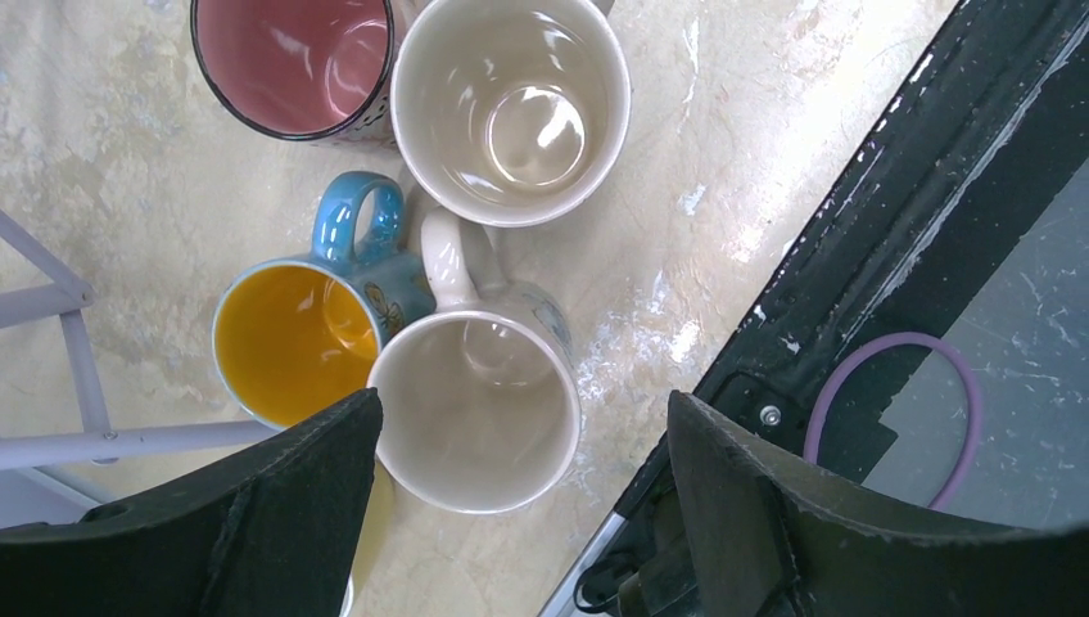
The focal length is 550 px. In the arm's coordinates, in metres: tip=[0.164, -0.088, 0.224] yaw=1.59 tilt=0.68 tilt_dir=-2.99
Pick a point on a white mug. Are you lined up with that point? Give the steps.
White mug: at (511, 80)
Going straight down, the gripper lands at: (552, 338)
Offset right in the picture ≈ -0.035 m
Offset up in the picture ≈ 0.128 m
Picture right, in the arm's axes = (cos(yaw), sin(yaw)) = (cos(1.59), sin(1.59)) = (-0.019, 1.000)
Picture up, in the arm's axes = (-sin(yaw), cos(yaw)) = (-1.000, -0.019)
Move = offset right · picture right + offset up · picture up = -0.035 · (-0.019, 1.000) + 0.128 · (-1.000, -0.019) = (-0.127, -0.037) m
Goal = tip + move = (0.164, -0.088) + (-0.127, -0.037) = (0.037, -0.125) m
Length of the move = √((-0.127)² + (-0.037)²) = 0.132 m
Lined up (within 0.02 m)? 0.132 ≥ 0.02, so no
